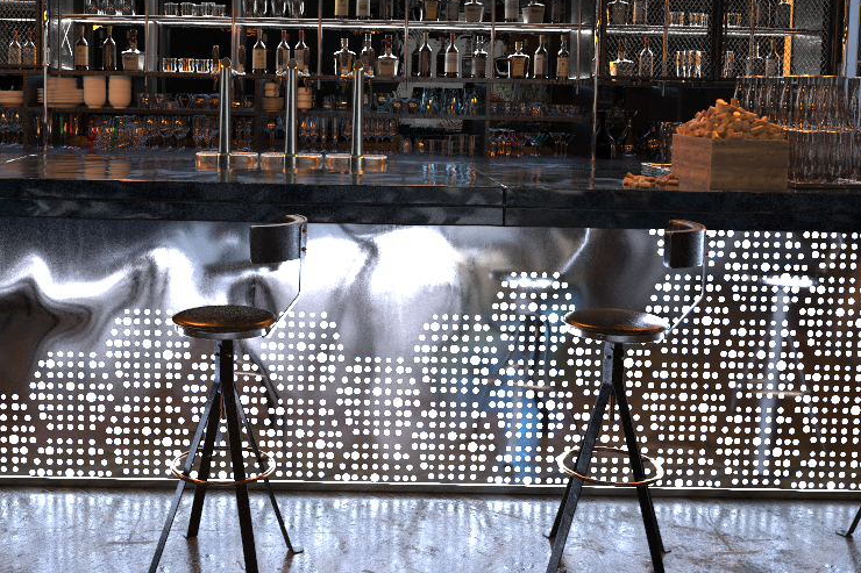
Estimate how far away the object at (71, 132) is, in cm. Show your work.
Endpoints: (72, 112), (71, 148)
Real span ~ 23.2 cm
Span in pixels = sqrt((72 - 71)**2 + (148 - 112)**2) = 36 px
Focal length ~ 1030 px
Depth = focal length * real span / span in pixels = 1030 * 23.2 / 36 = 663.8 cm
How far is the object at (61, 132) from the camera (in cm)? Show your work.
Endpoints: (62, 112), (62, 148)
Real span ~ 23.5 cm
Span in pixels = 148 - 112 = 36 px
Depth = focal length * real span / span in pixels = 1030 * 23.5 / 36 = 672.4 cm
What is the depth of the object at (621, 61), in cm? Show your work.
Endpoints: (622, 38), (620, 79)
Real span ~ 27.6 cm
Span in pixels = sqrt((622 - 620)**2 + (79 - 38)**2) = 41 px
Depth = focal length * real span / span in pixels = 1030 * 27.6 / 41 = 693.4 cm
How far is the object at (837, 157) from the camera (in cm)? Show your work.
Endpoints: (838, 132), (839, 182)
Real span ~ 18.8 cm
Span in pixels = sqrt((839 - 838)**2 + (182 - 132)**2) = 50 px
Depth = focal length * real span / span in pixels = 1030 * 18.8 / 50 = 387.3 cm
